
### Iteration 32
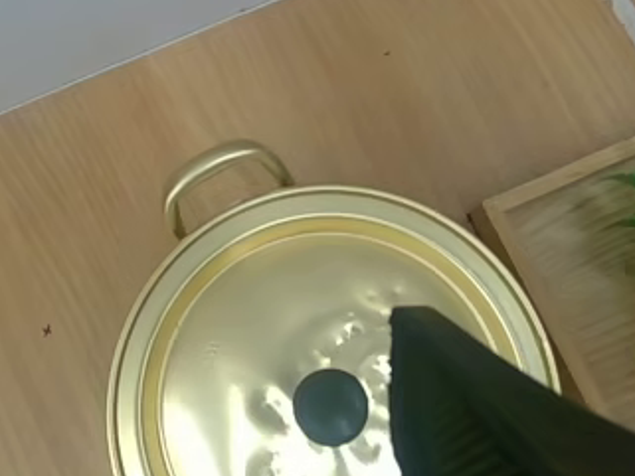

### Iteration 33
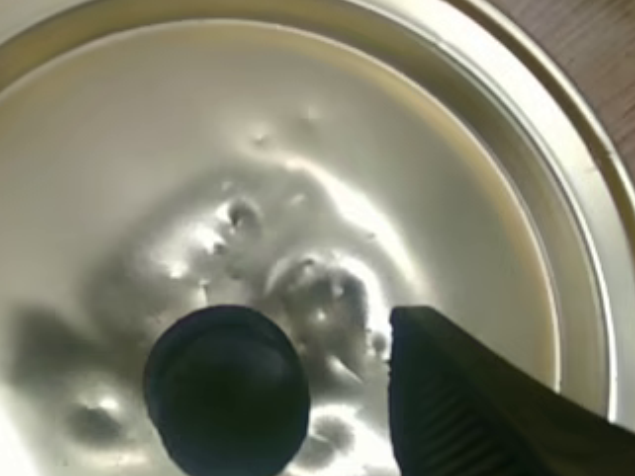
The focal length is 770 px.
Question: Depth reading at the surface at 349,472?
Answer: 14.4 centimeters

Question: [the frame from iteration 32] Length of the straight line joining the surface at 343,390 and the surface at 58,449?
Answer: 15.5 centimeters

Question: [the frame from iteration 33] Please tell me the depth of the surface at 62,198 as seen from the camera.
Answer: 14.0 centimeters

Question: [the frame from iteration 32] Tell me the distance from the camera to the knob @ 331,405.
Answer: 29.0 centimeters

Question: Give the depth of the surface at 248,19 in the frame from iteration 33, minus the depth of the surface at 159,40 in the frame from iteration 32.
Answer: -25.4 centimeters

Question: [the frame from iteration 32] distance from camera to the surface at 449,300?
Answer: 31.2 centimeters

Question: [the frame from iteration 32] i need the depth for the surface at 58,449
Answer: 36.1 centimeters

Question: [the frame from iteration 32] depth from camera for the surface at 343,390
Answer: 29.2 centimeters

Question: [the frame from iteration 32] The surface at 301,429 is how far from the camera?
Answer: 28.5 centimeters

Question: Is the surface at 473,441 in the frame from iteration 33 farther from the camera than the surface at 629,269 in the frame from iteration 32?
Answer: nope

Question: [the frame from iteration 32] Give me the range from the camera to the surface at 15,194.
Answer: 38.5 centimeters

